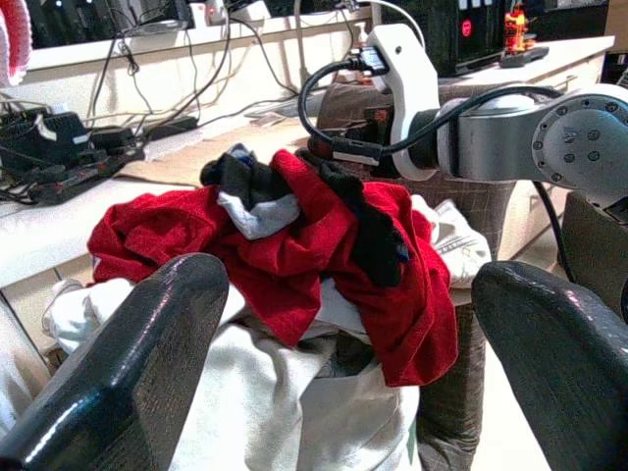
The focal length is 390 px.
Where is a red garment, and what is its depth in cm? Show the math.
Pixel: (408, 319)
Endpoints: (264, 321), (316, 176)
Span in the image = sqrt((316 - 264)^2 + (321 - 176)^2) = 154 px
Real span ≈ 13.0 cm
Depth = focal length * real span / span in the image = 390 * 13.0 / 154 = 32.9 cm
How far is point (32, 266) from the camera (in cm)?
47.5
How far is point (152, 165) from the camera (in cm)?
74.0
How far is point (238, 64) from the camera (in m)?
1.06
